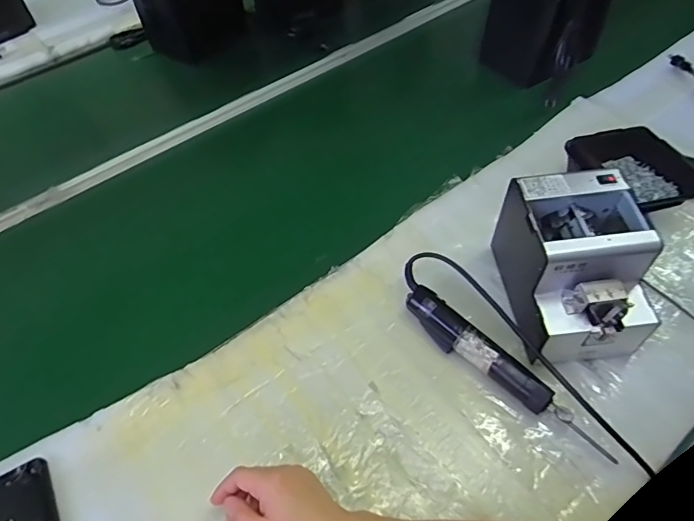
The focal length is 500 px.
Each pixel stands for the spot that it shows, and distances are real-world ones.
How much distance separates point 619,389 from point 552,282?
0.157m

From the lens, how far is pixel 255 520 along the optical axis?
0.457 metres

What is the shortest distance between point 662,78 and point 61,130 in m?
1.226

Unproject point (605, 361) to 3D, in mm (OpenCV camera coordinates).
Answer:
(306, 119, 592)

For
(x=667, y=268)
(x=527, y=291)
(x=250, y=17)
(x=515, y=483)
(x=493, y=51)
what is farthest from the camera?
(x=250, y=17)

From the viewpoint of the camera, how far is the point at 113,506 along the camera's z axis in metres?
0.524

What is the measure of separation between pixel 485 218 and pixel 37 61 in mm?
1036

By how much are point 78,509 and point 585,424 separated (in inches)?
21.47

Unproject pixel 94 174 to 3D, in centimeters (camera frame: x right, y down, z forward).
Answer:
(-44.5, -15.2, 88.1)

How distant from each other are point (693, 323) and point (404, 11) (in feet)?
3.617

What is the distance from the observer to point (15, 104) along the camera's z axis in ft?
3.526

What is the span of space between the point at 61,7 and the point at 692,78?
140.1 cm

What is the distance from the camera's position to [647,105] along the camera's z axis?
0.833m

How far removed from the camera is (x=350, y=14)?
4.779ft

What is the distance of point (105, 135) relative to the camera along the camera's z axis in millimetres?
1178

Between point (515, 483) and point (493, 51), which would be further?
point (493, 51)

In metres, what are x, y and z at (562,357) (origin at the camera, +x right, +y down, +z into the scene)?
(0.253, 0.114, 0.587)

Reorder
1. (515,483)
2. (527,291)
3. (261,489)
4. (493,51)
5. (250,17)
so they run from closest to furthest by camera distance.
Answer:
(261,489) < (515,483) < (527,291) < (493,51) < (250,17)

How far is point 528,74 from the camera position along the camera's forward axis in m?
1.065

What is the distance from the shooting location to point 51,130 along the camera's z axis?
1124mm

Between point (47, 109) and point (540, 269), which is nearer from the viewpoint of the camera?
point (540, 269)

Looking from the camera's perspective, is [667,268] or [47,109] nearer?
[667,268]

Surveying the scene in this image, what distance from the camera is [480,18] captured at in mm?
1044
